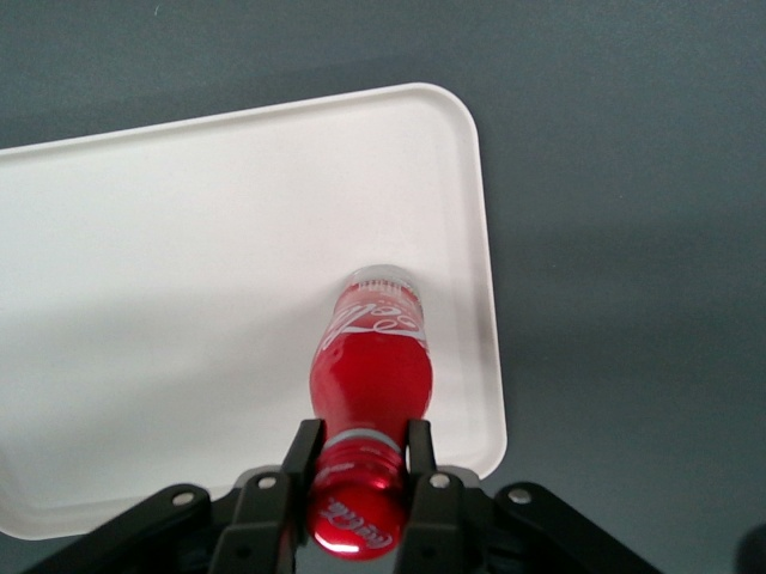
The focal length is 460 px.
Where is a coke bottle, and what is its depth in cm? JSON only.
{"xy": [371, 377], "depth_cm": 16.6}
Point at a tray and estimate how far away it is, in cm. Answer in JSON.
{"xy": [180, 256], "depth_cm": 29.2}
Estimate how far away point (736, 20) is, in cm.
26.4
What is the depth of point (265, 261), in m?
0.293
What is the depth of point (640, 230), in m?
0.294
